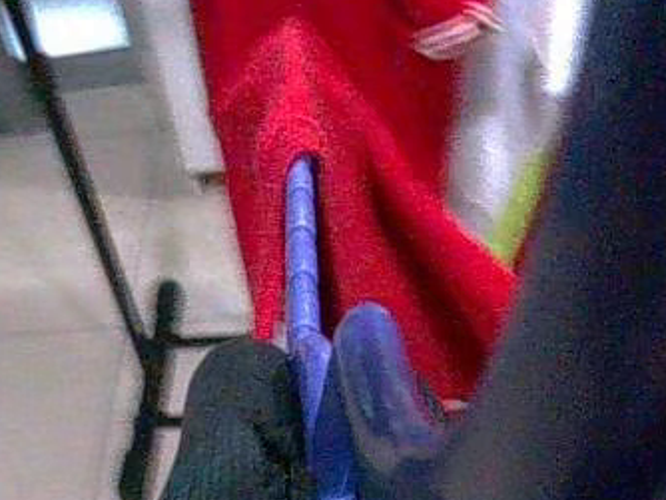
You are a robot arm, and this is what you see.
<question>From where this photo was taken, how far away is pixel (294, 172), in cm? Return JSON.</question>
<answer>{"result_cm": 13.5}</answer>
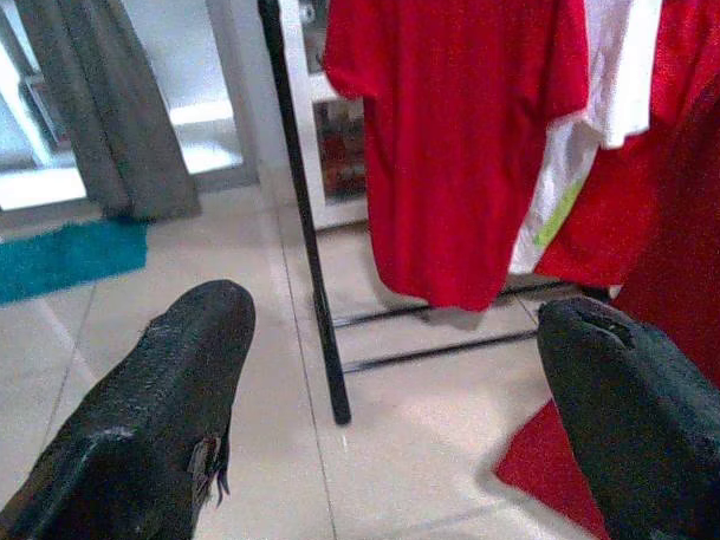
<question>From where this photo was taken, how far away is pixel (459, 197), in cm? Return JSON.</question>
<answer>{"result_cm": 80.3}</answer>
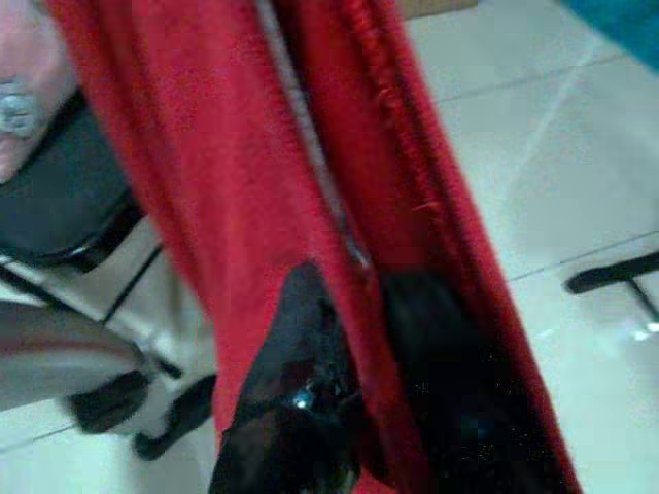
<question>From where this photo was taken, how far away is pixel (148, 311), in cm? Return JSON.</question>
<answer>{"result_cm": 89.2}</answer>
